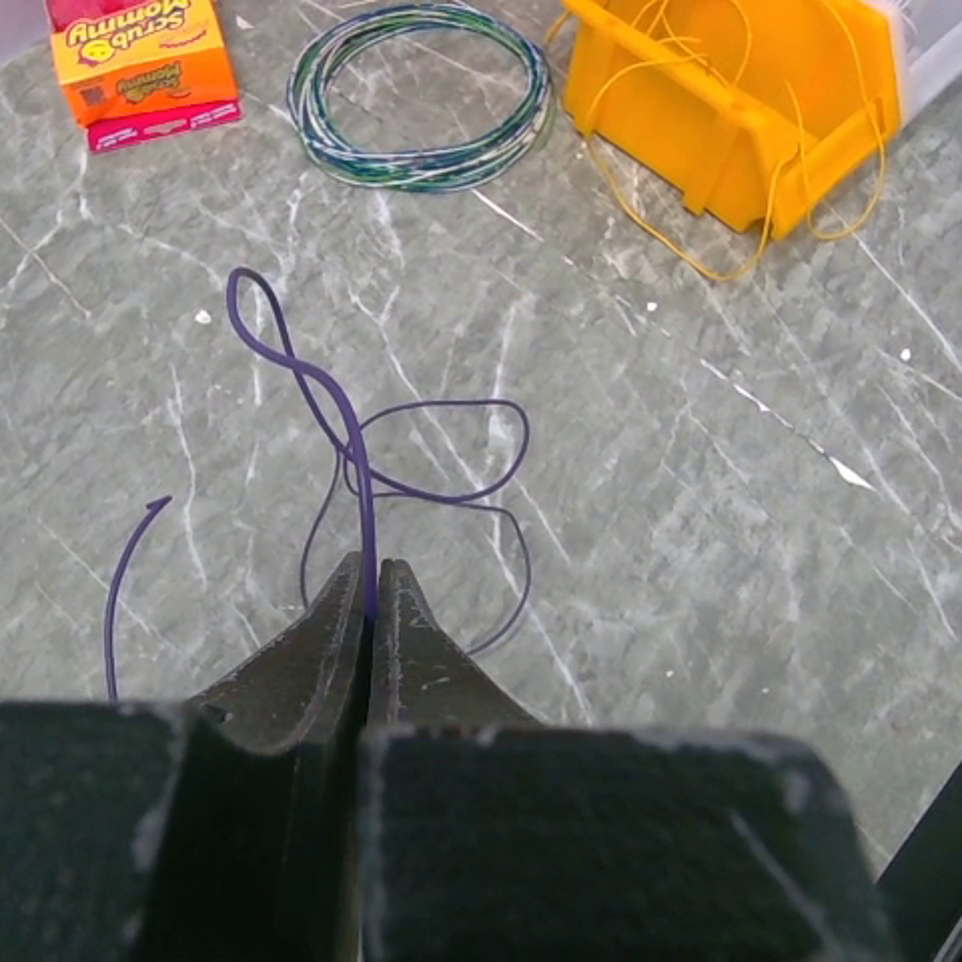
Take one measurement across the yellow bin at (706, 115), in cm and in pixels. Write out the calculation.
Real span ≈ 19.0 cm
Edges: (574, 119), (900, 119)
Span in the image = 900 - 574 = 326 px
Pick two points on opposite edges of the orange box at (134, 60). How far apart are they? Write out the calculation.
Real span ≈ 10.3 cm
Edges: (58, 74), (223, 44)
Span in the image = sqrt((223 - 58)^2 + (74 - 44)^2) = 168 px
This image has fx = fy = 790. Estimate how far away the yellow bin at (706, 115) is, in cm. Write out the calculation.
Depth = focal length * real span / span in the image = 790 * 19.0 / 326 = 46.0 cm
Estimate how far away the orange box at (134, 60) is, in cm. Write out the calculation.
Depth = focal length * real span / span in the image = 790 * 10.3 / 168 = 48.4 cm
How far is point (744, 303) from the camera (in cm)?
45.1
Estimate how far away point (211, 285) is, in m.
0.46
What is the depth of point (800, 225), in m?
0.47
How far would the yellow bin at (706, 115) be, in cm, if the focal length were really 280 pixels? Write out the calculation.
Depth = focal length * real span / span in the image = 280 * 19.0 / 326 = 16.3 cm
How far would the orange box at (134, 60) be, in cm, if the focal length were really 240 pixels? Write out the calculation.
Depth = focal length * real span / span in the image = 240 * 10.3 / 168 = 14.7 cm
